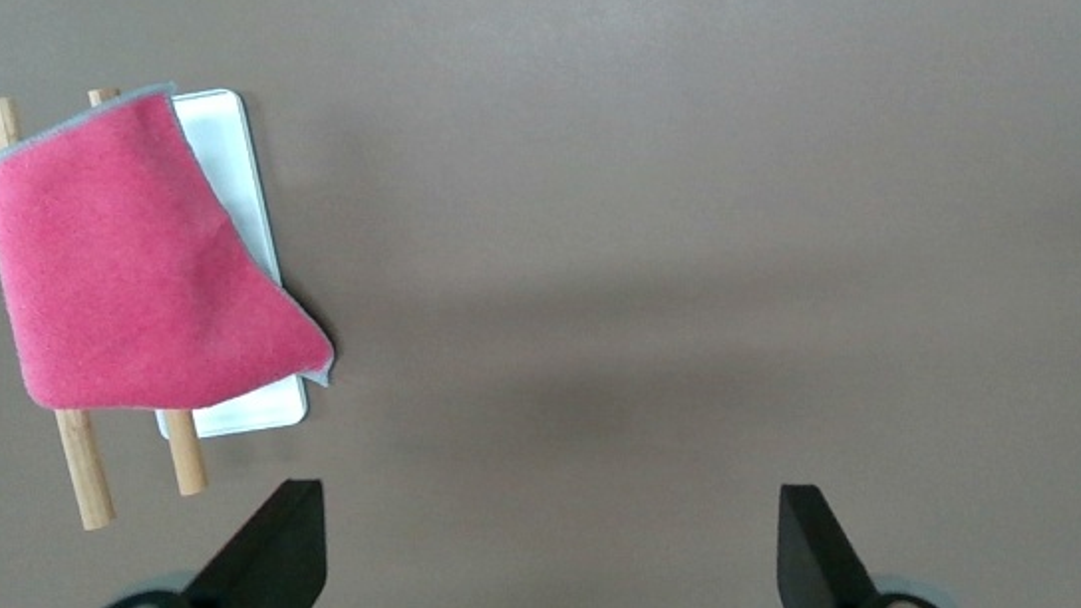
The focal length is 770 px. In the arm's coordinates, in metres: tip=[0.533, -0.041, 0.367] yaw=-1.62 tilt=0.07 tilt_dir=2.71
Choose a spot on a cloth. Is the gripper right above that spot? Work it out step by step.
Cloth: at (142, 306)
Going straight down, the gripper lands at: (603, 214)
Offset right in the image ≈ -0.262 m
Offset up in the image ≈ -0.030 m
Image right, in the arm's axes = (cos(yaw), sin(yaw)) = (cos(-1.62), sin(-1.62)) = (-0.049, -0.999)
Image up, in the arm's axes = (-sin(yaw), cos(yaw)) = (0.999, -0.049)
Move = offset right × image right + offset up × image up = -0.262 × (-0.049, -0.999) + (-0.030) × (0.999, -0.049) = (-0.017, 0.263) m
Target = tip + move = (0.533, -0.041) + (-0.017, 0.263) = (0.516, 0.222) m
Distance to move = √((-0.017)² + 0.263²) = 0.264 m
Lined up (within 0.02 m)? 0.264 ≥ 0.02, so no
